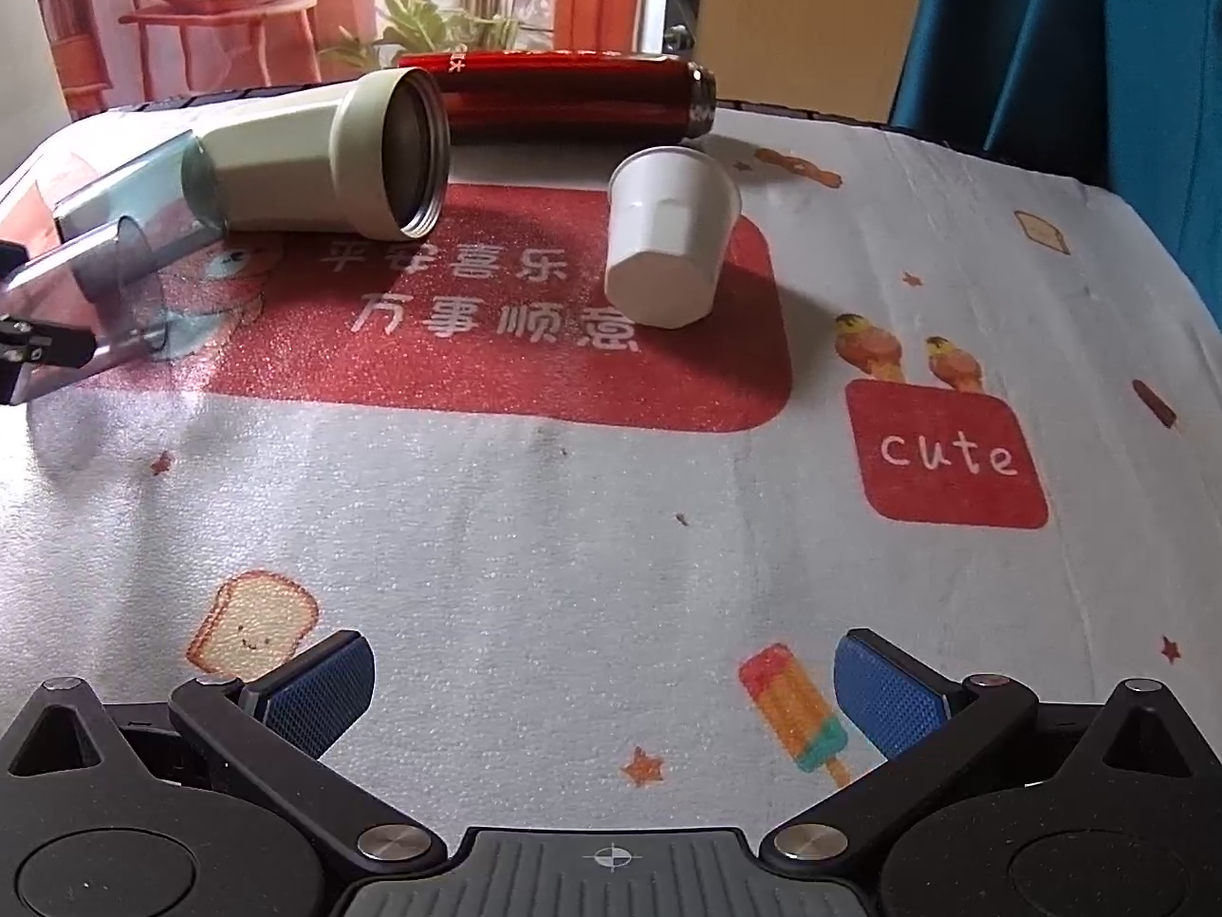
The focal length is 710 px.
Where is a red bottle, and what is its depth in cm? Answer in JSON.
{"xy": [503, 98], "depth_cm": 38.2}
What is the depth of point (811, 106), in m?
0.67
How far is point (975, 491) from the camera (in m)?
0.27
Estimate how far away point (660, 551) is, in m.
0.25
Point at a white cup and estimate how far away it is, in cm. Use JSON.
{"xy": [676, 205], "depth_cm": 28.9}
